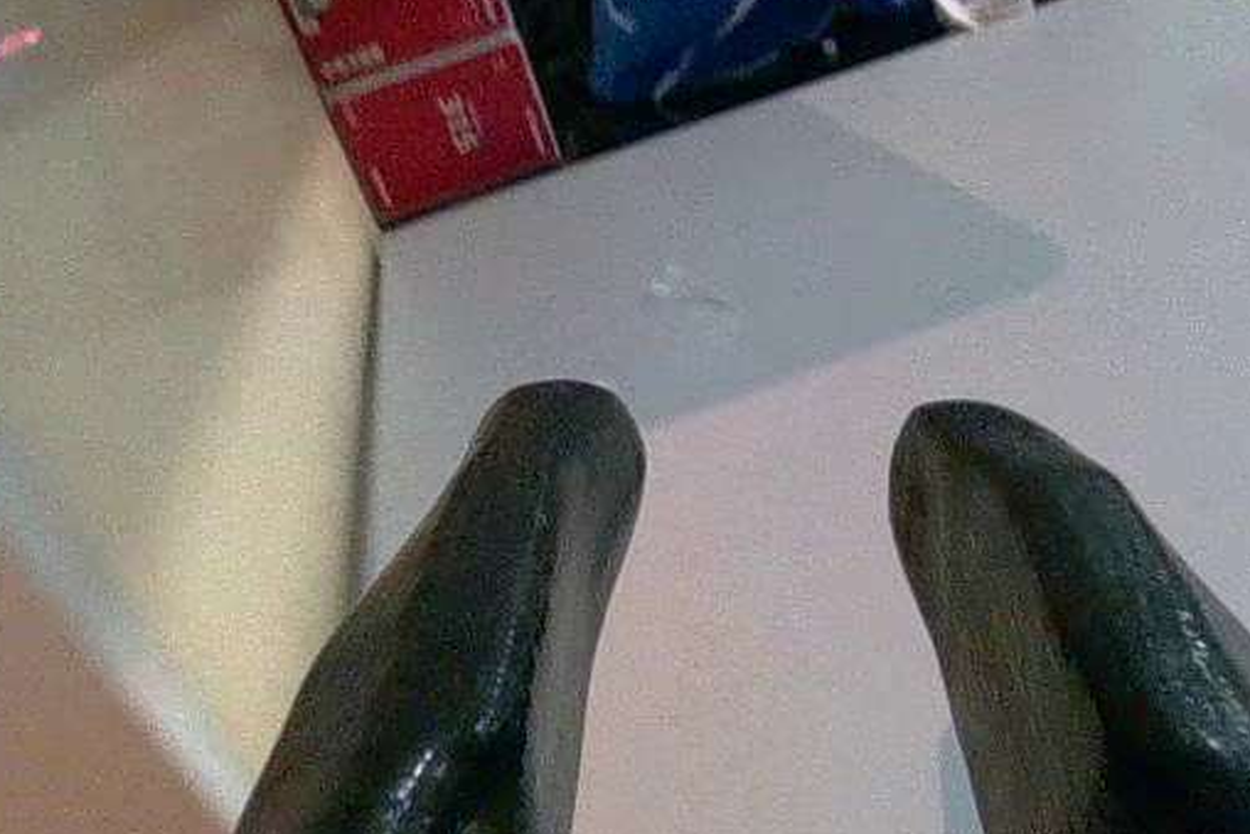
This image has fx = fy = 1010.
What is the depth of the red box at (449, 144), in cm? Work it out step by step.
Physical span ≈ 9.9 cm
Edges: (420, 62), (467, 194)
Span in the image = √((467 - 420)² + (194 - 62)²) = 140 px
Distance = focal length · physical span / span in the image = 1010 · 9.9 / 140 = 71.4 cm
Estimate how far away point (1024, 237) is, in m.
0.446
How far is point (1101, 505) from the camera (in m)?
0.074
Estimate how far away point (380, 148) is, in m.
0.714
